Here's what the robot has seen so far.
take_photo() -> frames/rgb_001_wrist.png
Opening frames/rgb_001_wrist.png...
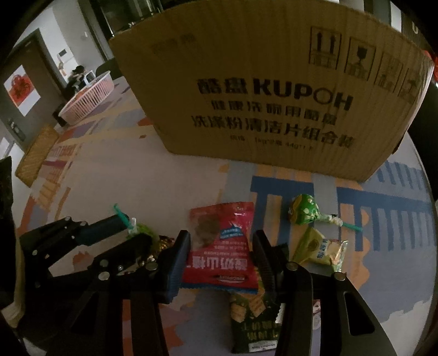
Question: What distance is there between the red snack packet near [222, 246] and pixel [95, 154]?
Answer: 29.8 centimeters

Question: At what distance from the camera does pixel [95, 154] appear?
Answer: 25.1 centimeters

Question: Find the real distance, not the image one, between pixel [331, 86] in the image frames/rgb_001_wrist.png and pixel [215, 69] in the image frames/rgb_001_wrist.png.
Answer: 7.2 centimeters

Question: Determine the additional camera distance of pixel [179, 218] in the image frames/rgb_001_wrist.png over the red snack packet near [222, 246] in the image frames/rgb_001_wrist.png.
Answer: 4.8 centimeters

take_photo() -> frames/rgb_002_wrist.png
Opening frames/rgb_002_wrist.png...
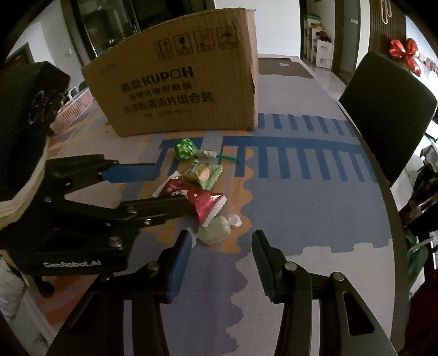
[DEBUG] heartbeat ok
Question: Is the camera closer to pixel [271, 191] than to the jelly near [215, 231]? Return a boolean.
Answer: false

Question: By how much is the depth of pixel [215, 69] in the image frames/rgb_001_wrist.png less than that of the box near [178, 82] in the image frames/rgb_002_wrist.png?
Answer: 6.9 centimeters

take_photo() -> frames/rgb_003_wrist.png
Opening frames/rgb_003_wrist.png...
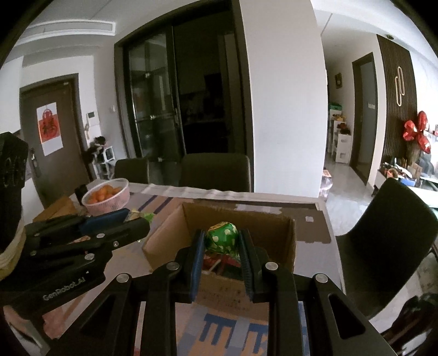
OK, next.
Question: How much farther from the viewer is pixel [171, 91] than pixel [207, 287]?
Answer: 122.6 centimeters

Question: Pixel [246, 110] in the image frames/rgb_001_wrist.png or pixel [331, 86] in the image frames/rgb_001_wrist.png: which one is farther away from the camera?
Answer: pixel [246, 110] in the image frames/rgb_001_wrist.png

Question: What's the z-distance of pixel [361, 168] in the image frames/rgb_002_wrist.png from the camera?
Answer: 15.2 centimeters

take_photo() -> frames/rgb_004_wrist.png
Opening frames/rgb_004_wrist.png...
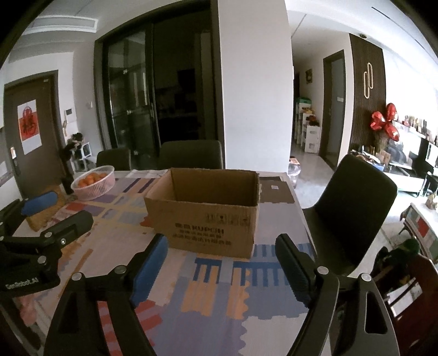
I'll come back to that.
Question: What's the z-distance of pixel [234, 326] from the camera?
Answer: 22.5 centimeters

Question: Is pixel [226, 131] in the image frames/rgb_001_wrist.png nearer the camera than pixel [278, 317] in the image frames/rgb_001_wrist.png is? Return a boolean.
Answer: false

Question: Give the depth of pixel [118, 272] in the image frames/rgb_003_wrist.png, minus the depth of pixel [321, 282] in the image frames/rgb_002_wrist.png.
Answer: 28.9 centimeters

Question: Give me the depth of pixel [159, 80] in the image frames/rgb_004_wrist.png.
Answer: 143.2 centimeters

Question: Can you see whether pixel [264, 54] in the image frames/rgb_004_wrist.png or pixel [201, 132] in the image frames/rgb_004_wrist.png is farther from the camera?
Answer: pixel [201, 132] in the image frames/rgb_004_wrist.png

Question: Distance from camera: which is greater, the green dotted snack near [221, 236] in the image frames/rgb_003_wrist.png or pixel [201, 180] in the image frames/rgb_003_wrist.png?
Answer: pixel [201, 180] in the image frames/rgb_003_wrist.png

